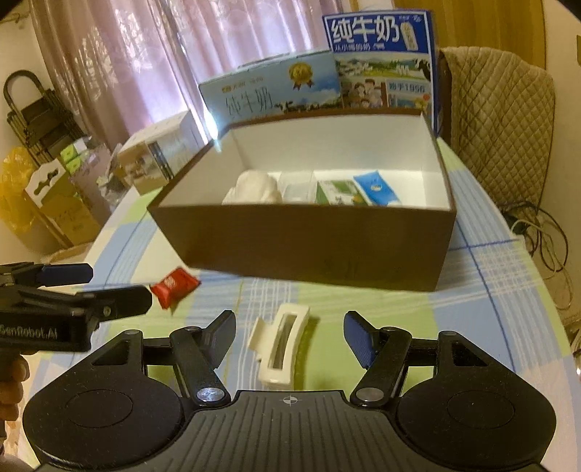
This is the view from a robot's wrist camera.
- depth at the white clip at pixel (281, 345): 9.6 inches
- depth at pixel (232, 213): 10.3 inches
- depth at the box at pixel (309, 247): 10.5 inches
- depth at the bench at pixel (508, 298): 9.0 inches
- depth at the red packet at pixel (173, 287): 13.4 inches
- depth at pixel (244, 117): 19.7 inches
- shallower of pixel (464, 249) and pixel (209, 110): pixel (464, 249)
